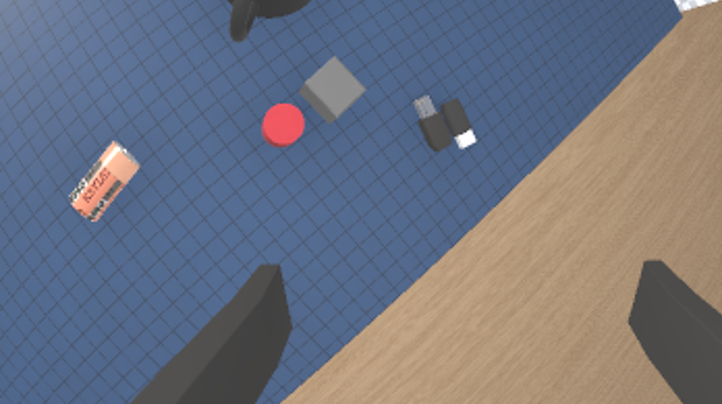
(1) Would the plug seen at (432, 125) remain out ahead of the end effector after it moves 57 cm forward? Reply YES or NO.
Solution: NO.
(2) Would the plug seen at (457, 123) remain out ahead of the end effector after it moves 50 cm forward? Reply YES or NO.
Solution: NO.
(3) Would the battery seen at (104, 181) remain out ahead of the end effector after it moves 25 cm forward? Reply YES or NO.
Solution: NO.
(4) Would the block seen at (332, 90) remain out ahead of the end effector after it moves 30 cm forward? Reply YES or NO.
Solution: NO.
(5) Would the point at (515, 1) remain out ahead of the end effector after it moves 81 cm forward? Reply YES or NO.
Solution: NO.
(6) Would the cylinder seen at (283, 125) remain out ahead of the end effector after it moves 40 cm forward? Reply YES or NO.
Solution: NO.
